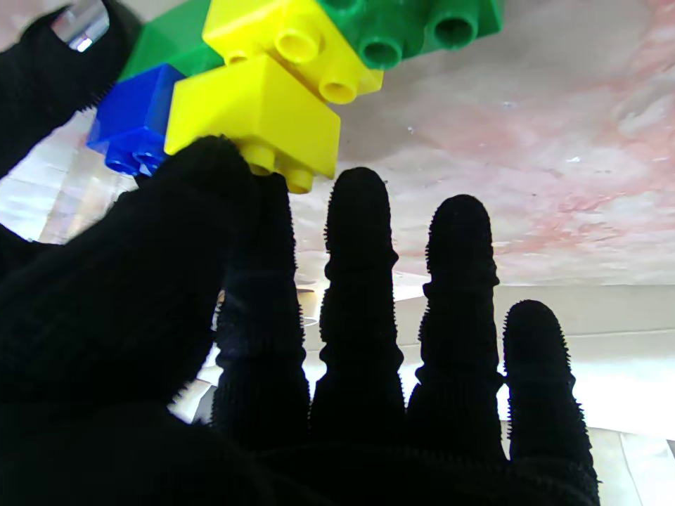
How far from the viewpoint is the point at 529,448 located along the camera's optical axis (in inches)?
4.57

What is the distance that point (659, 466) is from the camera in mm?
290

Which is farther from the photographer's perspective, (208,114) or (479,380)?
(479,380)

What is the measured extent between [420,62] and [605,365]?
32.2cm

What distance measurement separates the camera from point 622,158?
0.153 m

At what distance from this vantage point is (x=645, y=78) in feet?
0.365

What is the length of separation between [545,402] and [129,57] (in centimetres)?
16.9

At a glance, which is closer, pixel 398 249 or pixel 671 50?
pixel 671 50

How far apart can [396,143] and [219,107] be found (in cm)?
8.9

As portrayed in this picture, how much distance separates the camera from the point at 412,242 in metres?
0.300

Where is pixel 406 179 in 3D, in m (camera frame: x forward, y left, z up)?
(0.197, -0.035, 0.038)

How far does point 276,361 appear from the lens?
0.119 metres

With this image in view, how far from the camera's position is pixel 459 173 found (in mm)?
183

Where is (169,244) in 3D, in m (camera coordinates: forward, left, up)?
(0.062, 0.027, 0.001)

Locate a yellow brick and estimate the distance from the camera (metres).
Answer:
[256,117], 0.090 metres

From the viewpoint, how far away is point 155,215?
62 mm

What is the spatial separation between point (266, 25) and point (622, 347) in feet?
1.201

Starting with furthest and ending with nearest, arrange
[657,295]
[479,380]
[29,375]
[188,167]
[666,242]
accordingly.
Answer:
[657,295] > [666,242] > [479,380] > [188,167] > [29,375]

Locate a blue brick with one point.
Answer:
(129,119)

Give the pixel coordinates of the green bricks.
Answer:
[411, 28]
